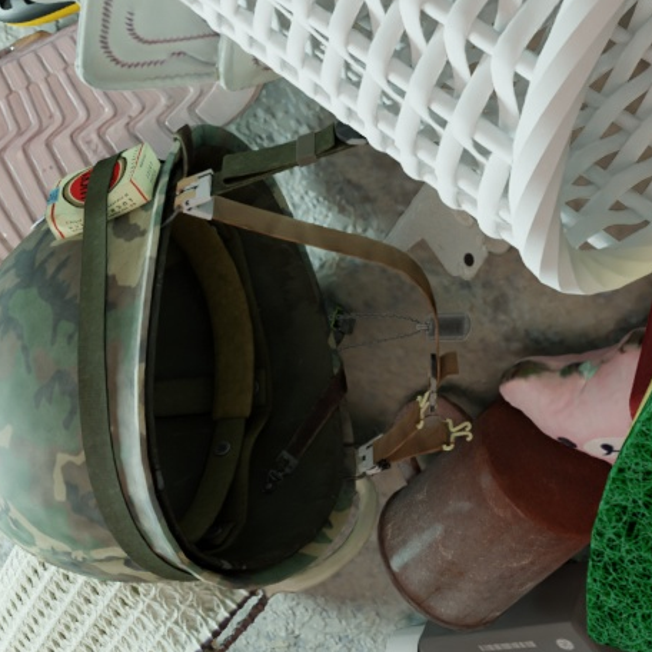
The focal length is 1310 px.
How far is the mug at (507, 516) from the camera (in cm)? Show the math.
Edges: (412, 607), (579, 450)
Actual size ≈ 12.4 cm
Size in pixels = √((579 - 412)² + (607 - 450)²) = 229 px
Depth = focal length × actual size / size in pixels = 1310 × 12.4 / 229 = 70.9 cm
